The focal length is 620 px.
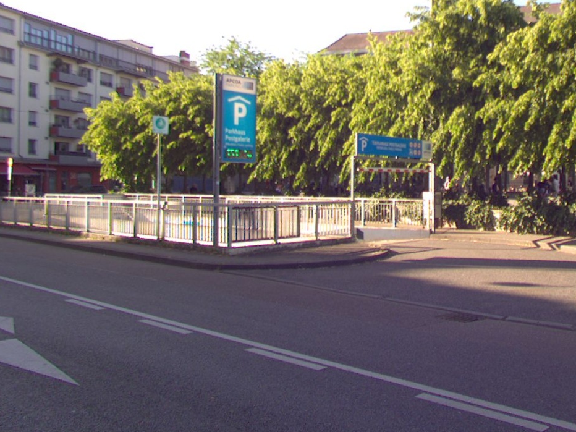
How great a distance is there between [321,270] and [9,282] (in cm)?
525

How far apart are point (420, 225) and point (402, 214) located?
4.12ft

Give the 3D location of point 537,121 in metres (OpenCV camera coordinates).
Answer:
(6.90, -2.52, 16.15)

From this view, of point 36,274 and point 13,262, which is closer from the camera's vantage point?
point 36,274

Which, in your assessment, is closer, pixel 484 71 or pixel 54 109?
pixel 484 71

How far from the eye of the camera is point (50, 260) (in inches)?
575

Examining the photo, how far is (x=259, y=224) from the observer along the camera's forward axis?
14310mm

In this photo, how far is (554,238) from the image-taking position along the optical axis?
1615 centimetres

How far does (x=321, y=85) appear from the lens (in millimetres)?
28126

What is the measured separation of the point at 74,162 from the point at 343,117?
50097 mm

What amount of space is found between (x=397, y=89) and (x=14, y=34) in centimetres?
5315

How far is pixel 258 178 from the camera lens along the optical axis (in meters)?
30.6

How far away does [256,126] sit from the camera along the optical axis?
596 inches

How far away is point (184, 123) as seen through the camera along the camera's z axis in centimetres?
3412

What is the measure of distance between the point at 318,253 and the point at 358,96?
41.4ft

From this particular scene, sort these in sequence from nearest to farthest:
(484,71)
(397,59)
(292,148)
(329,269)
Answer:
(329,269) → (484,71) → (397,59) → (292,148)

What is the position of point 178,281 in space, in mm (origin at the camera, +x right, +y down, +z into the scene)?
(-1823, 1078, 11074)

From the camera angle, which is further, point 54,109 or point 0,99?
point 54,109

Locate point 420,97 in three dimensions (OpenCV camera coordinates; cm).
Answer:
(433, -372, 1952)

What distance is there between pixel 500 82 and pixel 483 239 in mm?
4780

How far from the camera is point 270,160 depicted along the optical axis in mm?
29917

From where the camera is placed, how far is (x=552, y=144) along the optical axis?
15204mm

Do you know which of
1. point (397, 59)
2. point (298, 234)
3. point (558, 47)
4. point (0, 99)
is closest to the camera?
point (298, 234)
